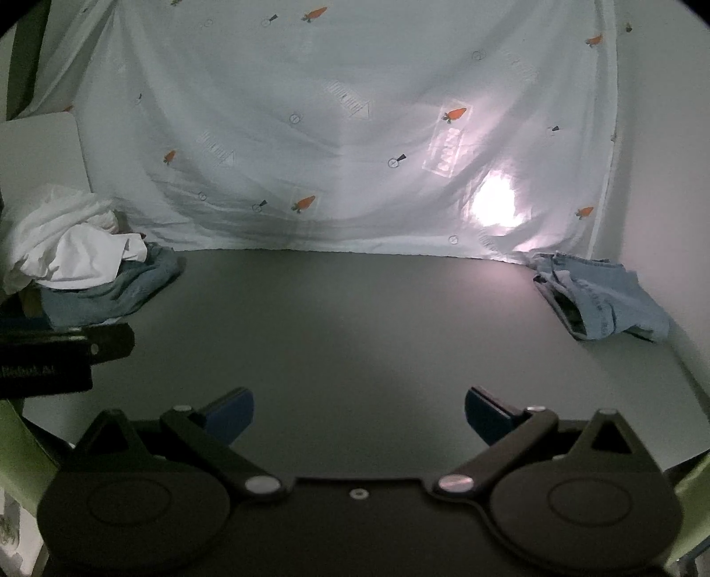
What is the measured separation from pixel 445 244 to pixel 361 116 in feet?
1.352

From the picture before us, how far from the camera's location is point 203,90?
2.312 feet

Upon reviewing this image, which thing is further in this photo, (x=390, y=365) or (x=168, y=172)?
(x=168, y=172)

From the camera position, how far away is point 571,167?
71.5 cm

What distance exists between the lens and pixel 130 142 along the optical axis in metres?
0.767

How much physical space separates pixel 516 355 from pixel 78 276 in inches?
36.41

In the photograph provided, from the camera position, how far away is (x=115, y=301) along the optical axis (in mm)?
602

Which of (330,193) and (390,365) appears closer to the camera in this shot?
(390,365)

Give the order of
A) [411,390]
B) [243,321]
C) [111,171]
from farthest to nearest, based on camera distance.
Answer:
[111,171], [243,321], [411,390]

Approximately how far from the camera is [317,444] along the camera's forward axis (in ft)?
1.217

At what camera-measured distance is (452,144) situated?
29.29 inches

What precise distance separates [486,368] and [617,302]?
32.4 centimetres

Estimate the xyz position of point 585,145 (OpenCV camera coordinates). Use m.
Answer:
(0.622, -0.453, 0.672)

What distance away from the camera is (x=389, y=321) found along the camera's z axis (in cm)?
60.4

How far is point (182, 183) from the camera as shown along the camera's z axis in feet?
2.746

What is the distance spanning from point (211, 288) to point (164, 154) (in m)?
0.498

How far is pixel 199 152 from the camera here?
79.2 centimetres

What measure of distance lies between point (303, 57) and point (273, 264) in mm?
568

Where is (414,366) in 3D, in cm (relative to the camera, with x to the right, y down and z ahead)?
(8.2, 8.9, 49.6)

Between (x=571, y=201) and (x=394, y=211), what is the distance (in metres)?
0.516

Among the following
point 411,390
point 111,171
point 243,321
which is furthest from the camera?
point 111,171

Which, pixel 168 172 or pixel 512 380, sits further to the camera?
pixel 168 172

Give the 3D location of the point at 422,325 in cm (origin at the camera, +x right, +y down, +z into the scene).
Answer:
(11.2, 3.0, 59.7)
